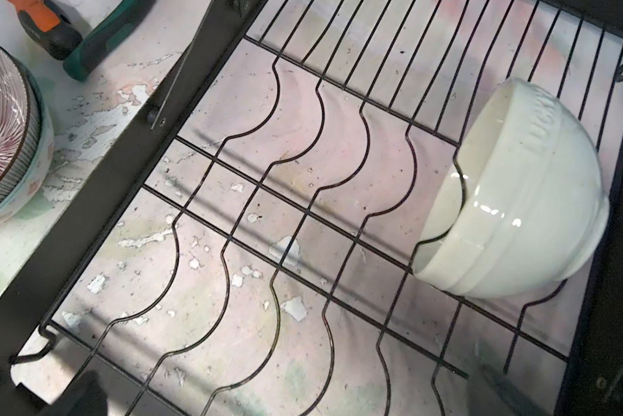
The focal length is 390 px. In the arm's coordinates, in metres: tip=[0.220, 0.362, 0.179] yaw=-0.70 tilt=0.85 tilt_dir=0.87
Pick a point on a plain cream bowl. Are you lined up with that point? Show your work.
Plain cream bowl: at (508, 239)
Going straight down, the gripper lands at: (277, 354)
Gap right in the image ~ 0.100 m
Gap up in the image ~ 0.046 m
Image right, in the arm's axes = (cos(yaw), sin(yaw)) = (cos(-0.70), sin(-0.70)) = (0.765, -0.644)
Image up, in the arm's axes = (-sin(yaw), cos(yaw)) = (0.644, 0.765)
Move = gap right * image right + gap up * image up = 0.100 * (0.765, -0.644) + 0.046 * (0.644, 0.765) = (0.106, -0.029) m
Target = tip + move = (0.220, 0.362) + (0.106, -0.029) = (0.326, 0.333) m
Distance to move = sqrt(0.106**2 + (-0.029)**2) = 0.110 m
Lined up (within 0.02 m)? 0.110 >= 0.02, so no
